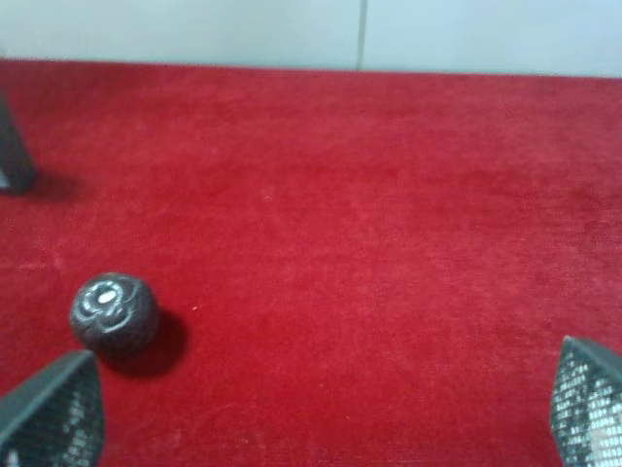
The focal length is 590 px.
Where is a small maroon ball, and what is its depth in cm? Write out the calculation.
Position in the image: (114, 312)
Endpoints: (71, 308), (157, 323)
Size in the image = sqrt((157 - 71)^2 + (323 - 308)^2) = 87 px
Physical size ≈ 5.7 cm
Distance = focal length * physical size / size in the image = 590 * 5.7 / 87 = 38.7 cm
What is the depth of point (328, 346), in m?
0.435
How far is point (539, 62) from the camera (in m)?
0.640
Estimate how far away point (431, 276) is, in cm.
47.4
